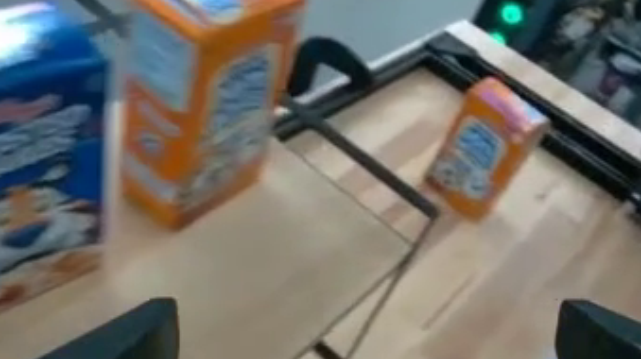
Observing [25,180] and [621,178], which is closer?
[25,180]

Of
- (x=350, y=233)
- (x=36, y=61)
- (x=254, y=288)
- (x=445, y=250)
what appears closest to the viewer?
(x=36, y=61)

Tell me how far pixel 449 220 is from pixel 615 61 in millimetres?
2173

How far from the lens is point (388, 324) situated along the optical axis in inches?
19.92

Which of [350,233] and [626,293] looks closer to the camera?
[350,233]

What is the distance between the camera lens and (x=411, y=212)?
61.3 cm

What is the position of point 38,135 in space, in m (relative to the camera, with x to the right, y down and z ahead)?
(-0.101, -0.016, 0.220)

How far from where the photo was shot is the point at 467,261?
58.7 centimetres

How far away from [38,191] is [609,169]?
689mm

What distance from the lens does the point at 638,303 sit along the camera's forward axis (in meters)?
0.608

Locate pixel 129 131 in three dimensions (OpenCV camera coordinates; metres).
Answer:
(-0.092, -0.023, 0.296)

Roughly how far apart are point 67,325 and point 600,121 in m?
0.774

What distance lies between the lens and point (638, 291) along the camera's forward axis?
2.041 feet

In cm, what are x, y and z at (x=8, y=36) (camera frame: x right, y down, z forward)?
(-10.5, -4.8, 20.8)

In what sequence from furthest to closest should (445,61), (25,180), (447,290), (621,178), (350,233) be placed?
(445,61) → (621,178) → (447,290) → (350,233) → (25,180)

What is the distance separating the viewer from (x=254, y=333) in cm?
29.4

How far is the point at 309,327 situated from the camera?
0.305 meters

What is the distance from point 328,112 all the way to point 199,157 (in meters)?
0.396

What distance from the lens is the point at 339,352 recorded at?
1.548ft

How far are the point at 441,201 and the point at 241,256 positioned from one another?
0.359 m

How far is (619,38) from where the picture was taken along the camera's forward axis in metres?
2.672

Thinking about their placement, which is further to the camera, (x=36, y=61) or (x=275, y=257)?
(x=275, y=257)

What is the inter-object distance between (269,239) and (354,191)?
11.06 inches
